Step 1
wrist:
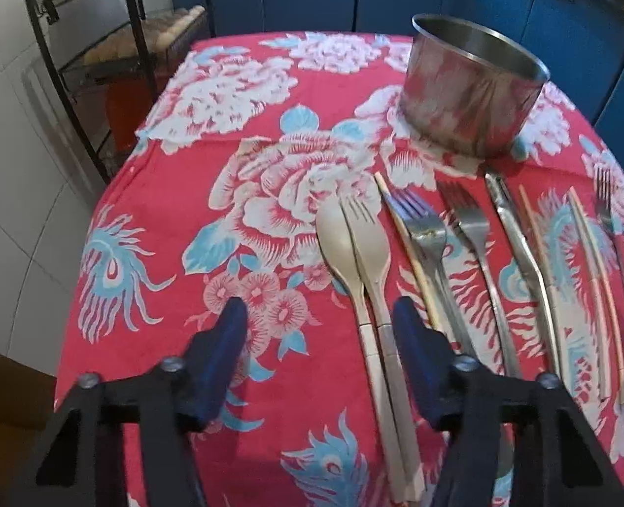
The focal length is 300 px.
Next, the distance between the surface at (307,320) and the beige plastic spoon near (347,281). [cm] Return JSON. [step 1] {"answer_cm": 2.8}
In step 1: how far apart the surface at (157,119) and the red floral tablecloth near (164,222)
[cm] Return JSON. {"answer_cm": 12.5}
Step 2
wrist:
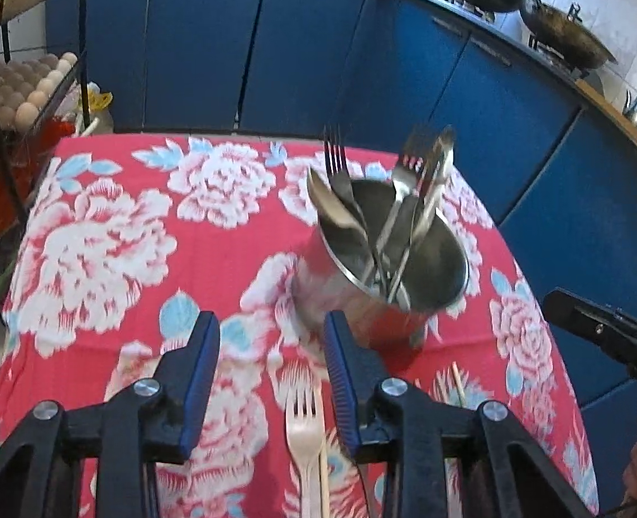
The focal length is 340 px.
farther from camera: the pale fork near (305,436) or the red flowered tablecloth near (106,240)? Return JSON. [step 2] {"answer": "red flowered tablecloth"}
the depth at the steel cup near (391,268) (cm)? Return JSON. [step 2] {"answer_cm": 26.6}
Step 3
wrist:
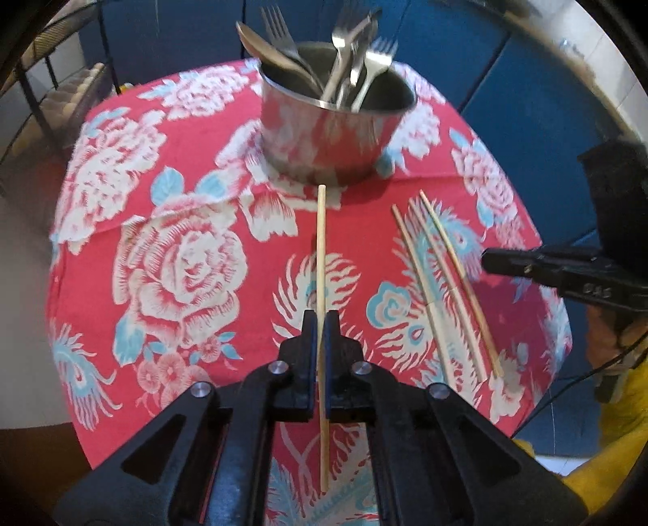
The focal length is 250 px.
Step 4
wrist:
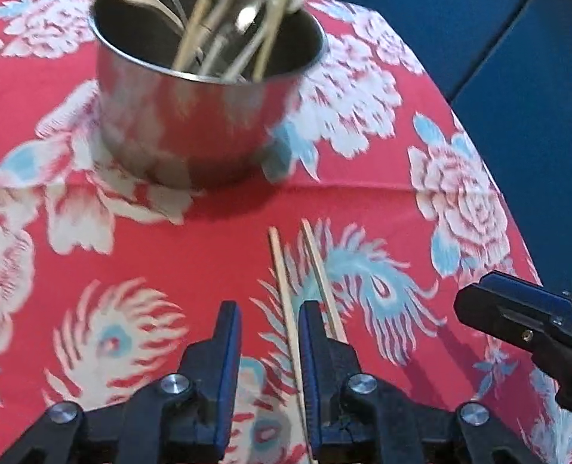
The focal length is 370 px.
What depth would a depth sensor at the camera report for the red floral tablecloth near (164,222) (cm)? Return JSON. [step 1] {"answer_cm": 17.3}
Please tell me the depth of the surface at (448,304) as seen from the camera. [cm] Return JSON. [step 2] {"answer_cm": 21.5}
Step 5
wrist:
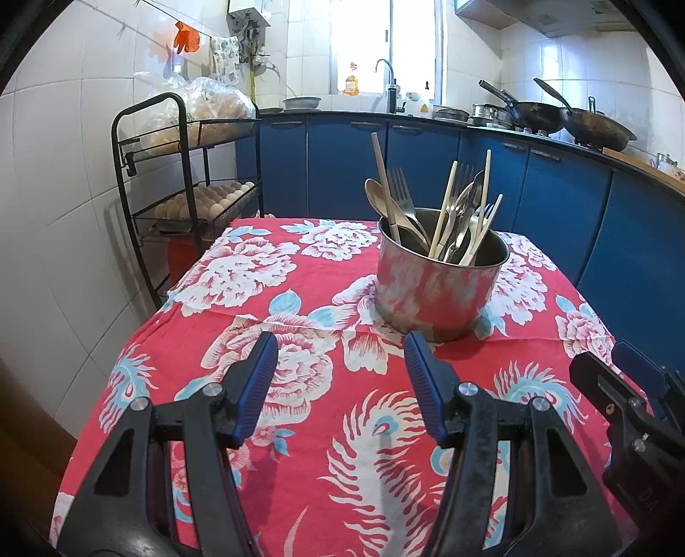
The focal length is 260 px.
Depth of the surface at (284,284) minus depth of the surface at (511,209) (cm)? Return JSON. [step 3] {"answer_cm": -8.7}
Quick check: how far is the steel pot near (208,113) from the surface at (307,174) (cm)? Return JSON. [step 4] {"answer_cm": 9.6}
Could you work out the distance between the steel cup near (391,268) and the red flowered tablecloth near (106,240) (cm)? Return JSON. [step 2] {"answer_cm": 23.5}
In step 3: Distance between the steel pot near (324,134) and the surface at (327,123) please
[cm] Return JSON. {"answer_cm": 1.0}
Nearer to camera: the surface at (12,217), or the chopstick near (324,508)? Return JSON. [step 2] {"answer": "chopstick near (324,508)"}
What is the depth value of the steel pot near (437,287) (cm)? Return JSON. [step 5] {"answer_cm": 18.6}
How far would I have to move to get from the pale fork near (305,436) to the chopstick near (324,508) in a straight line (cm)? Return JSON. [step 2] {"answer_cm": 5.4}
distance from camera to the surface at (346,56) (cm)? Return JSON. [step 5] {"answer_cm": 133.9}
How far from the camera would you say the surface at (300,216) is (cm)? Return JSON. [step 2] {"answer_cm": 33.7}
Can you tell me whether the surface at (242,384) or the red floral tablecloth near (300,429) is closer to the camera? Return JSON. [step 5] {"answer": "surface at (242,384)"}
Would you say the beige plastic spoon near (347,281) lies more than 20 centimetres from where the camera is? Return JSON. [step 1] {"answer": false}
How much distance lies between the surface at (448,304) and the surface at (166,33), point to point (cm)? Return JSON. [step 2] {"answer_cm": 118.0}
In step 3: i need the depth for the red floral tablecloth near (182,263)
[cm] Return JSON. {"answer_cm": 15.5}
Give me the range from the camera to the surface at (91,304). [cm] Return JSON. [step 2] {"answer_cm": 21.1}
